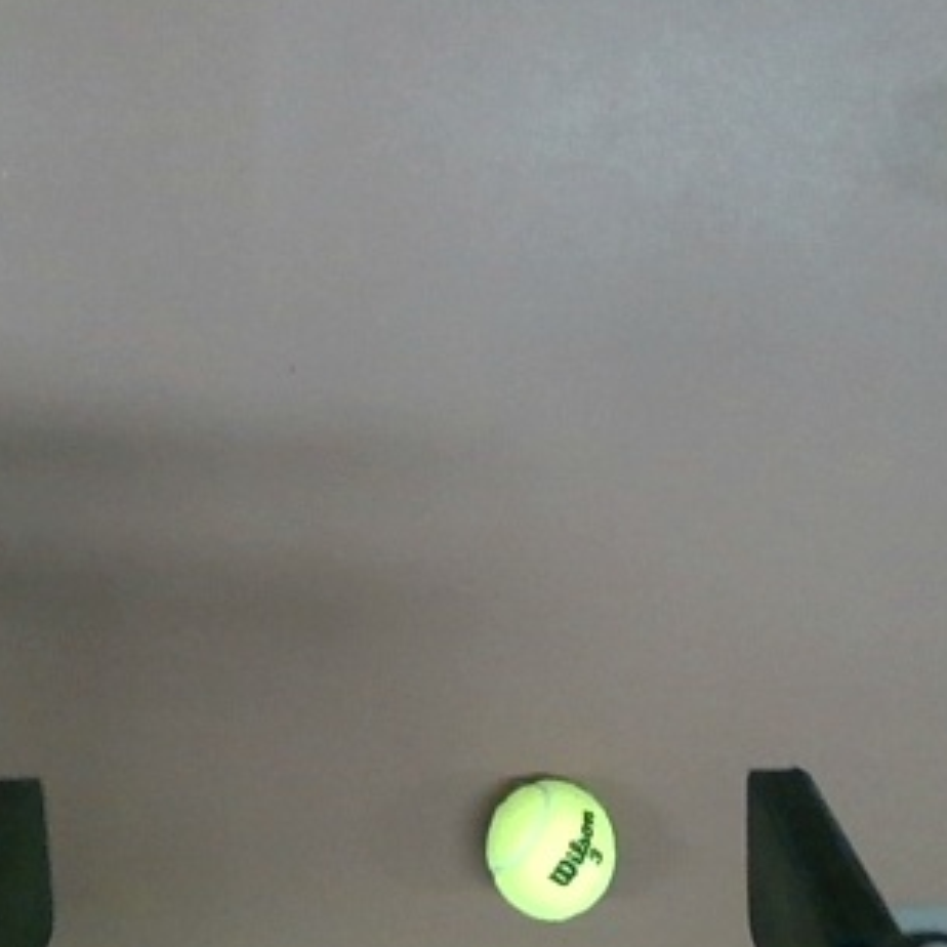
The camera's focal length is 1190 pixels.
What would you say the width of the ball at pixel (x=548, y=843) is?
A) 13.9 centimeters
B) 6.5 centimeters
B)
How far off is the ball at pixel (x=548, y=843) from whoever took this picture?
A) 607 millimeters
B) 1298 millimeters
A)
